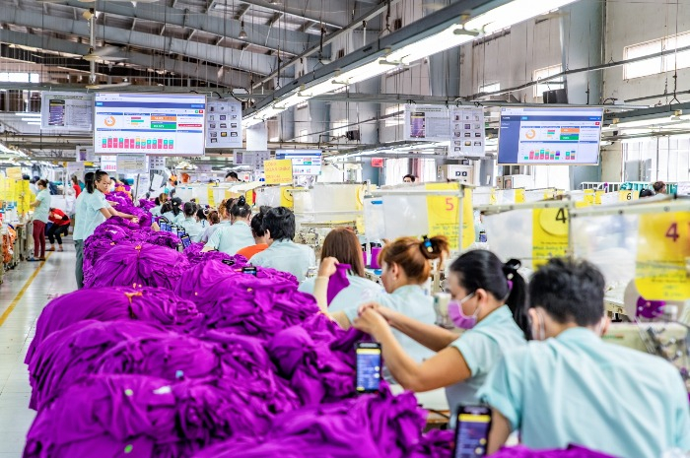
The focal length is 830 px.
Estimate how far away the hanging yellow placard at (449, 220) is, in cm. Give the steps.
Edges: (451, 182), (451, 250)
Physical span ≈ 39.4 cm
Span in pixels = 250 - 182 = 68 px
Depth = focal length × physical span / span in pixels = 830 × 39.4 / 68 = 480.9 cm
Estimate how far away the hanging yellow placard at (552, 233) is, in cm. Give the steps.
Edges: (535, 208), (535, 268)
Physical span ≈ 25.9 cm
Span in pixels = 268 - 208 = 60 px
Depth = focal length × physical span / span in pixels = 830 × 25.9 / 60 = 358.3 cm
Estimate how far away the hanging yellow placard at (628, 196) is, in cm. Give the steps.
Edges: (618, 195), (638, 195)
Physical span ≈ 28.7 cm
Span in pixels = 638 - 618 = 20 px
Depth = focal length × physical span / span in pixels = 830 × 28.7 / 20 = 1191.0 cm
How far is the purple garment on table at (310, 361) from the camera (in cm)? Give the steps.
Edges: (283, 329), (338, 400)
Physical span ≈ 27.5 cm
Span in pixels = √((338 - 283)² + (400 - 329)²) = 90 px
Depth = focal length × physical span / span in pixels = 830 × 27.5 / 90 = 253.6 cm
